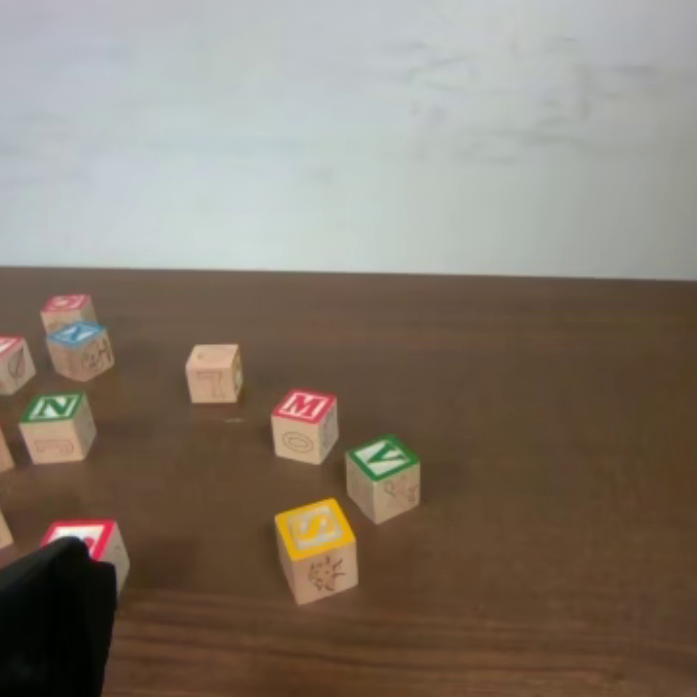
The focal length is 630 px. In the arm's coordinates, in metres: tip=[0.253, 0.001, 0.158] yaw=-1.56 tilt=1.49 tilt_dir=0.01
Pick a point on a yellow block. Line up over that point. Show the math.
Yellow block: at (316, 531)
Going straight down, the gripper lands: below the image
Error right in the image ≈ -0.043 m
Error up in the image ≈ 0.147 m
Image right, in the arm's axes = (cos(yaw), sin(yaw)) = (cos(-1.56), sin(-1.56)) = (0.011, -1.000)
Image up, in the arm's axes = (-sin(yaw), cos(yaw)) = (1.000, 0.011)
Move = error right × image right + error up × image up = -0.043 × (0.011, -1.000) + 0.147 × (1.000, 0.011) = (0.147, 0.045) m
Goal = tip + move = (0.253, 0.001) + (0.147, 0.045) = (0.400, 0.046) m
Length of the move = √(0.147² + 0.045²) = 0.154 m
Lined up before the move (within 0.02 m)? 0.154 ≥ 0.02, so no
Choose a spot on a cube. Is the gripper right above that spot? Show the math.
Cube: at (57, 419)
Going straight down, the gripper lands: below the image
Error right in the image ≈ -0.207 m
Error up in the image ≈ 0.232 m
Image right, in the arm's axes = (cos(yaw), sin(yaw)) = (cos(-1.56), sin(-1.56)) = (0.011, -1.000)
Image up, in the arm's axes = (-sin(yaw), cos(yaw)) = (1.000, 0.011)
Move = error right × image right + error up × image up = -0.207 × (0.011, -1.000) + 0.232 × (1.000, 0.011) = (0.230, 0.210) m
Goal = tip + move = (0.253, 0.001) + (0.230, 0.210) = (0.483, 0.211) m
Length of the move = √(0.230² + 0.210²) = 0.311 m
Lined up (within 0.02 m)? 0.311 ≥ 0.02, so no
